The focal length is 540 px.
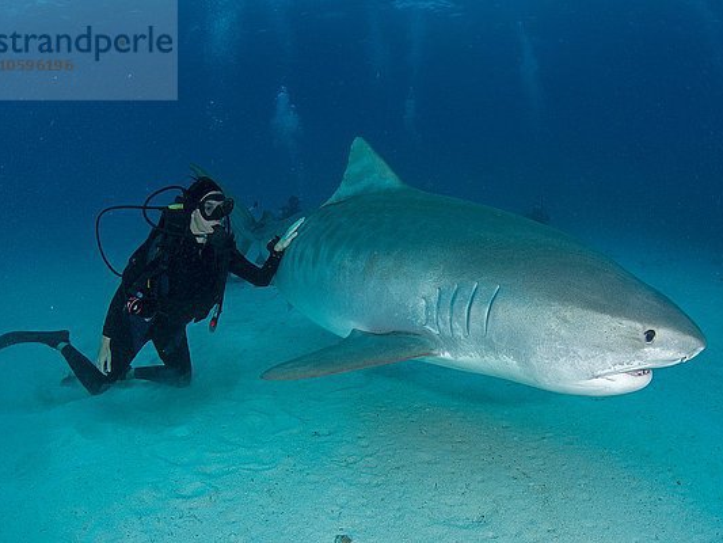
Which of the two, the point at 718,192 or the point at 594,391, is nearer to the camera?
the point at 594,391

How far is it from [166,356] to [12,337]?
2.61 meters

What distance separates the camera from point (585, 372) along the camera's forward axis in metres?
3.10

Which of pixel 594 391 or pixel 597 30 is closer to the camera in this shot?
pixel 594 391

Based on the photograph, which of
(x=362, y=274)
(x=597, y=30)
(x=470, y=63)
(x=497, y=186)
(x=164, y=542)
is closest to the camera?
(x=164, y=542)

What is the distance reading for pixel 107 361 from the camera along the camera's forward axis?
17.4ft

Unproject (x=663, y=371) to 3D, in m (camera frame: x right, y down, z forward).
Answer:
(3.43, 1.13, 5.98)

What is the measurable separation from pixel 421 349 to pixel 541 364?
889 millimetres

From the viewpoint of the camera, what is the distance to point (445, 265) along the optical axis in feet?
12.7

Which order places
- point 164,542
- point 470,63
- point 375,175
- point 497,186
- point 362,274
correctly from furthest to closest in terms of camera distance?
point 470,63, point 497,186, point 375,175, point 362,274, point 164,542

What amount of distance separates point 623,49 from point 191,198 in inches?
3305

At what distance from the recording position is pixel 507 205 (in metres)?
30.4

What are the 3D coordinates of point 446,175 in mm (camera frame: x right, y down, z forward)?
(9649, -10765, 60138)

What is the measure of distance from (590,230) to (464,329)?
20.3 metres

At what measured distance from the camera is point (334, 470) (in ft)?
12.5

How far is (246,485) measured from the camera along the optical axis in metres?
3.69

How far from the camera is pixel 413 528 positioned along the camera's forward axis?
10.5 feet

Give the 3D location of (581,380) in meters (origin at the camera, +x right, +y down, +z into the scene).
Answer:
(1.31, 0.65, 3.16)

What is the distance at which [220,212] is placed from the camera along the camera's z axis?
4.53 meters

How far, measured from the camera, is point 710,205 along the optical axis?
126ft

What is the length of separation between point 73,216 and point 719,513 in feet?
168

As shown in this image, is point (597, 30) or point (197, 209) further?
point (597, 30)

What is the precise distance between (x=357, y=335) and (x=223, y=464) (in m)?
1.38
